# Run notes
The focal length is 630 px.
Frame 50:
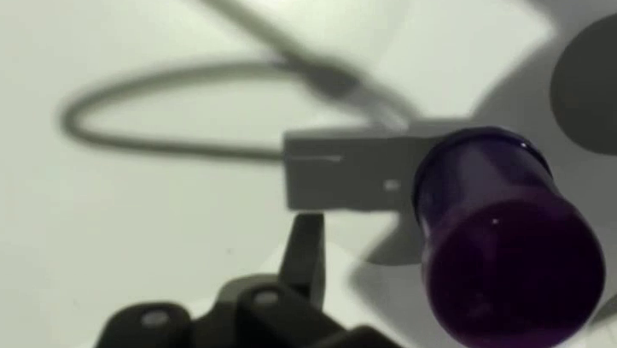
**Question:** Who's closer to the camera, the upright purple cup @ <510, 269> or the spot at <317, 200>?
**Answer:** The upright purple cup @ <510, 269>

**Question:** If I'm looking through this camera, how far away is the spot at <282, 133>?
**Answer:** 20.3cm

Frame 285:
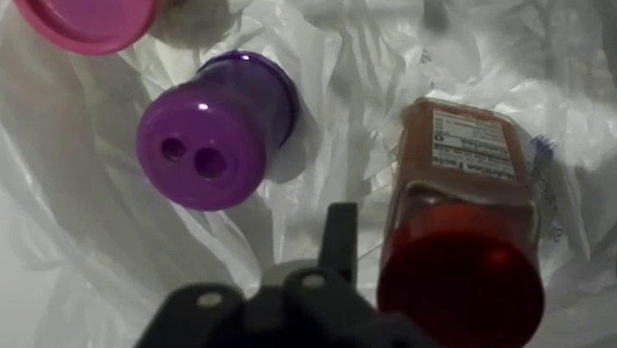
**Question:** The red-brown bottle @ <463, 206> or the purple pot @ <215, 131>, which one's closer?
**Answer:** The red-brown bottle

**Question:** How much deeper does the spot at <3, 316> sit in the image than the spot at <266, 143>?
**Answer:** 14.0cm

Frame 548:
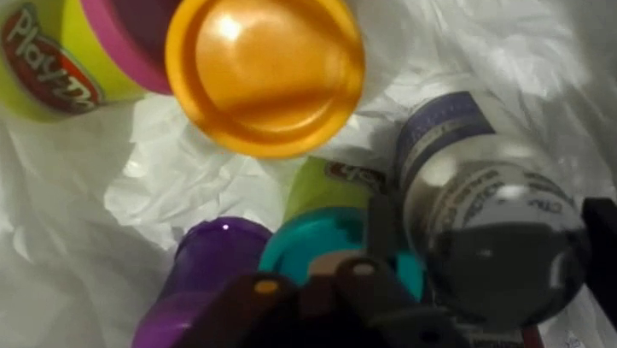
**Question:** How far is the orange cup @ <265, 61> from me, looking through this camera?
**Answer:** 16.1cm

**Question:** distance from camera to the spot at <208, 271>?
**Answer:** 21.9cm

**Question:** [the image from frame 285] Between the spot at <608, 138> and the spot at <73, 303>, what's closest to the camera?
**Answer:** The spot at <608, 138>

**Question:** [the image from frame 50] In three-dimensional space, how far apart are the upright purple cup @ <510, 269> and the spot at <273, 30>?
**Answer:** 10.0cm

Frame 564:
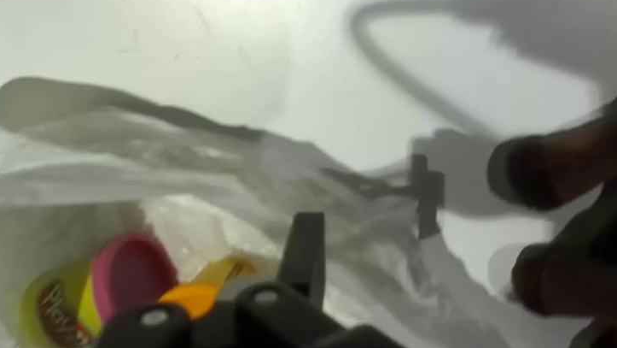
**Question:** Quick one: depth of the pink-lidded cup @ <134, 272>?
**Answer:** 29.5cm

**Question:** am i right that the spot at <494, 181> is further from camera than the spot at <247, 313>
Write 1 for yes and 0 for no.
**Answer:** 1

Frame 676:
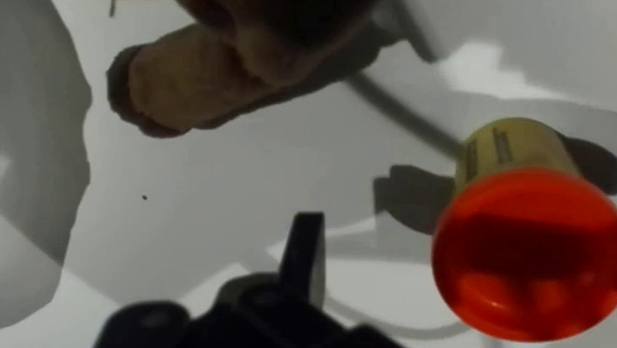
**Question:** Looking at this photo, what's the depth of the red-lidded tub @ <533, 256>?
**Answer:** 16.2cm

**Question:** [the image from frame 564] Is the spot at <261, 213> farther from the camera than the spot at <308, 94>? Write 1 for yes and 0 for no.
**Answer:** 0

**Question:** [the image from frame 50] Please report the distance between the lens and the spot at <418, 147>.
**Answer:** 20.0cm

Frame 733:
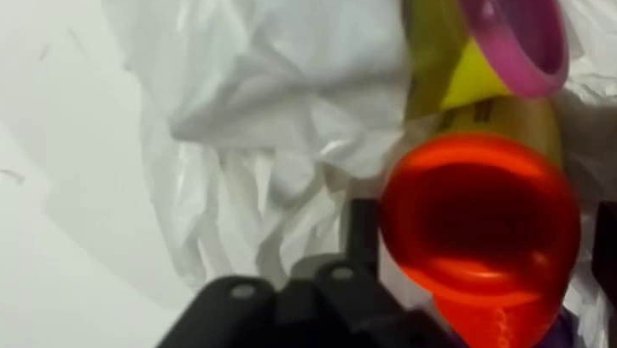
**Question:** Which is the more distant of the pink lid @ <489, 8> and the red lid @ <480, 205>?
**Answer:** The red lid

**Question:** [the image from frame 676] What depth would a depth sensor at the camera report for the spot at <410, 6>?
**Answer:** 18.8cm

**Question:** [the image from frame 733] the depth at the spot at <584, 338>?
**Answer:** 21.8cm

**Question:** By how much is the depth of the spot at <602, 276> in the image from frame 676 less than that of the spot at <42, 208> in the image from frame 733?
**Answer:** 14.2cm

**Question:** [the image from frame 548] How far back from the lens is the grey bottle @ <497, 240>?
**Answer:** 13.7cm

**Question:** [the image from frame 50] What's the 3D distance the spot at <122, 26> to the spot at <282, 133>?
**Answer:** 5.8cm

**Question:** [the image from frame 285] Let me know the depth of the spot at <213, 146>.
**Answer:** 21.1cm

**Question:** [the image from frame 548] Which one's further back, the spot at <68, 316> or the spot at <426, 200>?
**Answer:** The spot at <68, 316>

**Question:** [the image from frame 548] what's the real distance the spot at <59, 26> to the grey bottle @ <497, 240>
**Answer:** 12.7cm

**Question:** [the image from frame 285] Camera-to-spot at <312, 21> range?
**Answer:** 23.9cm

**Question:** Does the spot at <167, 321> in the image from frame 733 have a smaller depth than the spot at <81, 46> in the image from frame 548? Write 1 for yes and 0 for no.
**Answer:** 0

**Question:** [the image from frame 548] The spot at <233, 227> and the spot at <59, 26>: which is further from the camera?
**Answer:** The spot at <233, 227>

